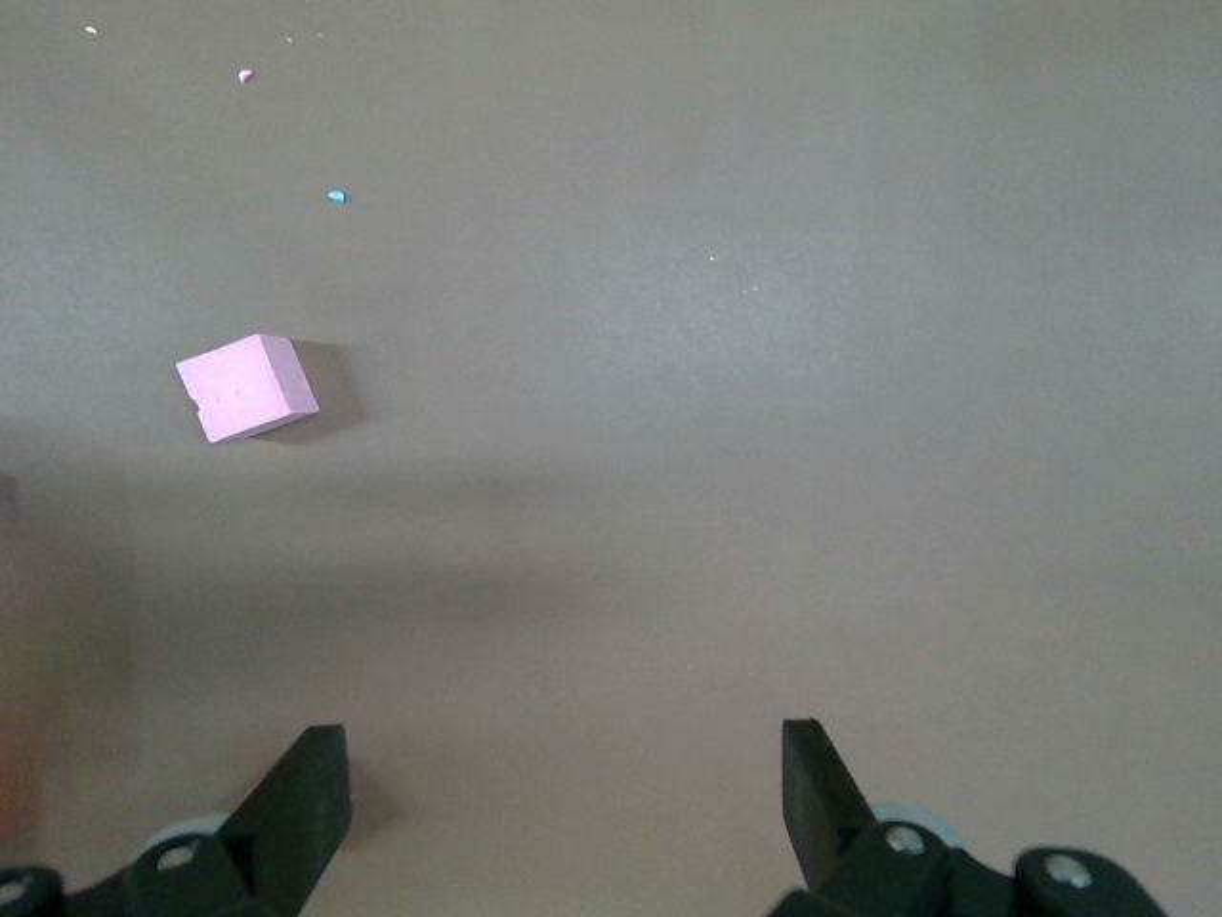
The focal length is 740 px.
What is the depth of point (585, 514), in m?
0.588
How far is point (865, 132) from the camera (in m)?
0.562
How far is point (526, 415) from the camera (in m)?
0.578
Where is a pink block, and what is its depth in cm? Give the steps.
Pixel: (249, 386)
Edges: (197, 406), (301, 367)
Span in the image = sqrt((301 - 197)**2 + (406 - 367)**2) = 111 px
Real span ~ 7.5 cm
Depth = focal length * real span / span in the image = 740 * 7.5 / 111 = 50.0 cm
